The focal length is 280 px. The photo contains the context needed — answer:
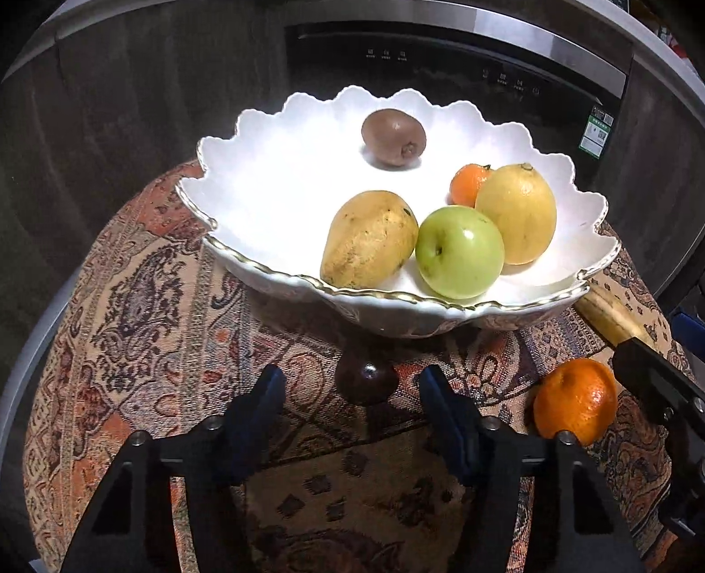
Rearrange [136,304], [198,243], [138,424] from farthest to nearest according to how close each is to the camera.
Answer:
[198,243] → [136,304] → [138,424]

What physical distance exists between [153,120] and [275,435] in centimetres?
43.5

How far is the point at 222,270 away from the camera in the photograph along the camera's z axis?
0.544ft

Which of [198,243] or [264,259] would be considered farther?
[198,243]

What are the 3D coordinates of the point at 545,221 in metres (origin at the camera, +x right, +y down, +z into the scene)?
(0.107, -0.037, 0.124)

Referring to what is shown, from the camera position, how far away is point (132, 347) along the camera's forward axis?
12.5cm

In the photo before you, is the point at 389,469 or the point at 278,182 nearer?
the point at 389,469

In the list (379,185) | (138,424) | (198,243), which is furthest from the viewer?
(379,185)

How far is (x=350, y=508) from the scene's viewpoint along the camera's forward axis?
0.085 metres

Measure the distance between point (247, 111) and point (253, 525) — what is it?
10.94 inches

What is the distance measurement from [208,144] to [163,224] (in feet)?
0.309

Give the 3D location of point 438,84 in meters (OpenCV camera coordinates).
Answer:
(0.139, -0.330, 0.343)

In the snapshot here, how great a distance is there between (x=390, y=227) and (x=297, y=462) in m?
0.109

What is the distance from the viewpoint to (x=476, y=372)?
0.126 m

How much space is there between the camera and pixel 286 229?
170 millimetres

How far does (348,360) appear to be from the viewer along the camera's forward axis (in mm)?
112

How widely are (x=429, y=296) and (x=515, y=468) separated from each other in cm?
10.2

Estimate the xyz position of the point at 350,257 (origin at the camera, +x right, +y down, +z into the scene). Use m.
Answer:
(-0.001, -0.012, 0.112)

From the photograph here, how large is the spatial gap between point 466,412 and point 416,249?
0.084 metres

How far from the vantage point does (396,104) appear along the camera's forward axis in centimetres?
24.6

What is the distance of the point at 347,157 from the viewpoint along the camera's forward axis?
0.241m

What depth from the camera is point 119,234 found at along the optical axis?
0.643 ft

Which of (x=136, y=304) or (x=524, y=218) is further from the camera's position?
(x=136, y=304)
